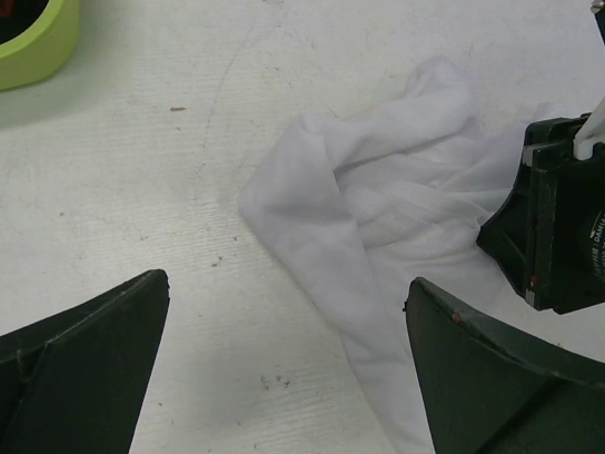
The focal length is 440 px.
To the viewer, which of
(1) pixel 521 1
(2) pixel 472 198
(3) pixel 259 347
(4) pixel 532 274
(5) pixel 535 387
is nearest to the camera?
(5) pixel 535 387

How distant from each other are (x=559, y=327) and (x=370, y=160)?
0.214 meters

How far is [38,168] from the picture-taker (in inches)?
13.41

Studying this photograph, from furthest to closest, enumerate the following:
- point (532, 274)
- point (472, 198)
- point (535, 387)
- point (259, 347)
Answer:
point (472, 198) → point (259, 347) → point (532, 274) → point (535, 387)

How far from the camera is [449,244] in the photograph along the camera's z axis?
0.366 m

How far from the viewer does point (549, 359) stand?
0.078m

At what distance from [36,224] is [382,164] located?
28.0 cm

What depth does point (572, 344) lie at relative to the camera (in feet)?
1.202

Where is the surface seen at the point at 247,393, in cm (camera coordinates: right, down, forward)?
(-4.2, 12.8, 33.4)

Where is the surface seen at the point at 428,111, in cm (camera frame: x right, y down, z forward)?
(10.7, -9.8, 37.4)

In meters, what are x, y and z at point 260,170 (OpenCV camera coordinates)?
(-0.034, -0.046, 0.358)

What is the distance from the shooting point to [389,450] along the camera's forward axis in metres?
0.339

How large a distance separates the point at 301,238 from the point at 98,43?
23.3cm

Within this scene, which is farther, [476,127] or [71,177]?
[476,127]

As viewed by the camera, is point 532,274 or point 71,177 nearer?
point 532,274

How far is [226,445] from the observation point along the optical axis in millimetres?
327

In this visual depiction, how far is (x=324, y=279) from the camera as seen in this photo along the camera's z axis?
351 millimetres

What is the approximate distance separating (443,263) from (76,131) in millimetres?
317

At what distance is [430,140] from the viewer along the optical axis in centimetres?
37.3

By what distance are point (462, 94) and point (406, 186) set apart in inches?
3.76

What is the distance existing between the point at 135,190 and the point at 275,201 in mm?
112

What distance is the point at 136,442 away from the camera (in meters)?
0.321

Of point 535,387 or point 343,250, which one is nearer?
point 535,387
